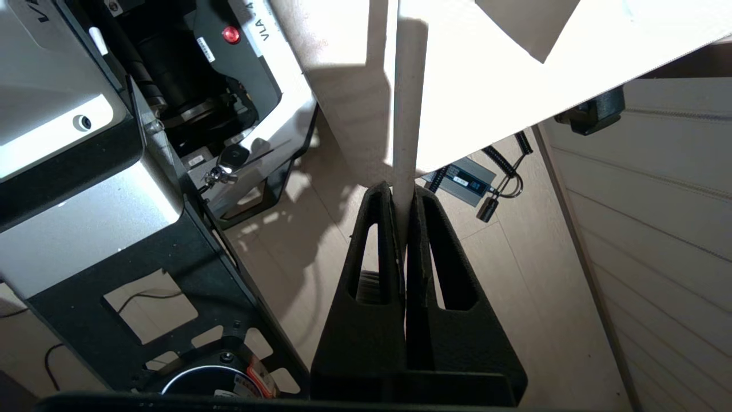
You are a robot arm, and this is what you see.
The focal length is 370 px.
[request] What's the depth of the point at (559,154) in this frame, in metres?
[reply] 0.951 metres
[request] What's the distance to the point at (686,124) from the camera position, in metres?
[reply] 0.524 metres
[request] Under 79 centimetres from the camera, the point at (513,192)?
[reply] nope
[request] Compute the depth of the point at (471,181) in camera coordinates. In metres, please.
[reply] 0.993 metres
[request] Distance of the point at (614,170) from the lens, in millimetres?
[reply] 753 millimetres
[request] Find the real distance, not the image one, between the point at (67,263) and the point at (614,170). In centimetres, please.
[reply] 88.3 centimetres
